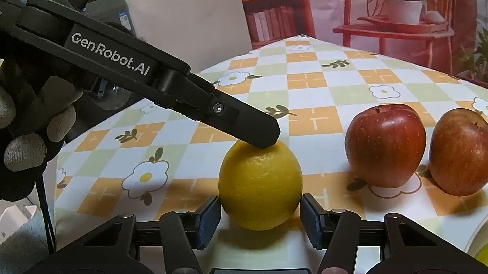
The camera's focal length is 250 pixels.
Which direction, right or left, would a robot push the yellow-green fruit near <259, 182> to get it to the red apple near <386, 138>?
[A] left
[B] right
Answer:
B
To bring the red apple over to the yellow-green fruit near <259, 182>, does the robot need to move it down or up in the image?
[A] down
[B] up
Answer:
A
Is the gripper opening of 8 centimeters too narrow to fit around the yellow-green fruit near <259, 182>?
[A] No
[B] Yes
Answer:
A
